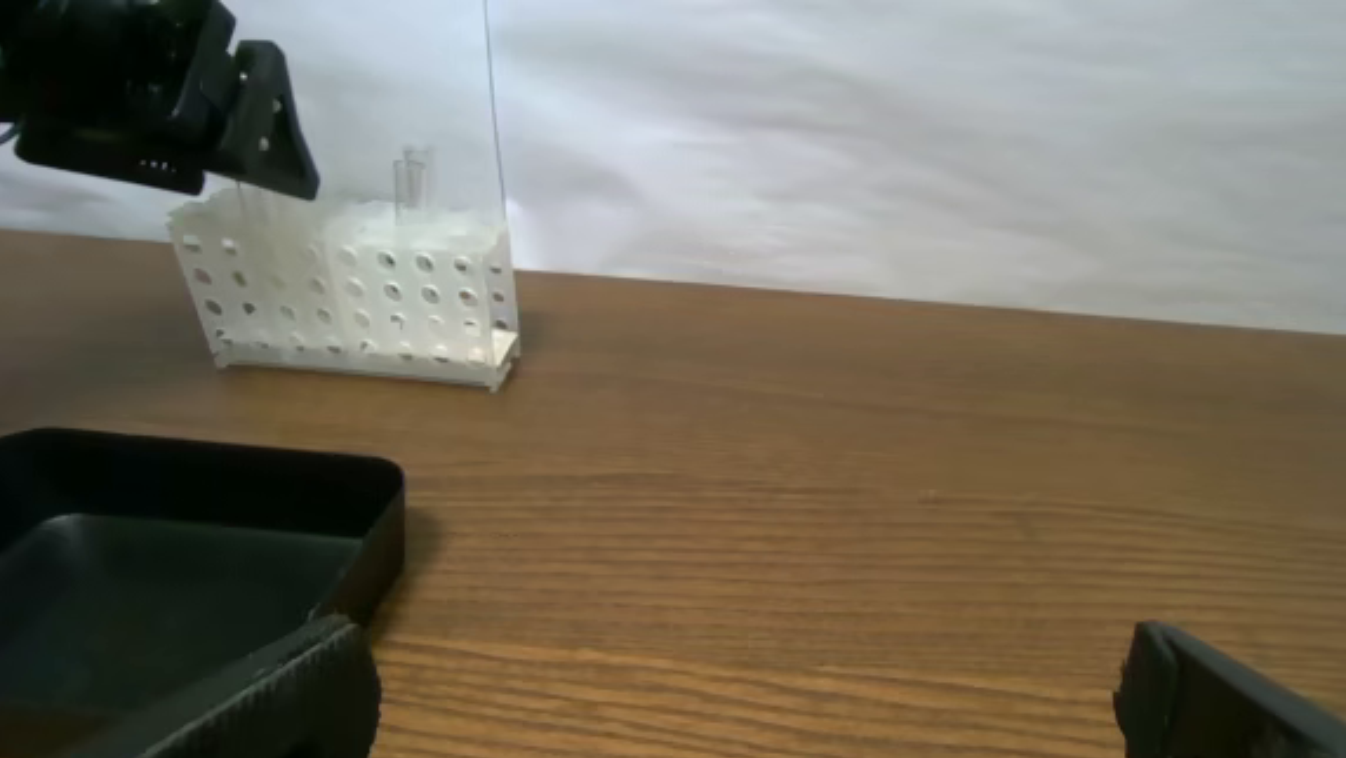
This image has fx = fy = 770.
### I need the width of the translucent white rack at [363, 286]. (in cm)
10.0 cm

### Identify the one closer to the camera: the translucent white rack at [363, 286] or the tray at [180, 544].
the tray

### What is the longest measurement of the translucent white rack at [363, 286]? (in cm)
18.8 cm

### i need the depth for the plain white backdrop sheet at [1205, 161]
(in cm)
56.4 cm

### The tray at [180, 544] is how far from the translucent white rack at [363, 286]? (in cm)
17.0 cm

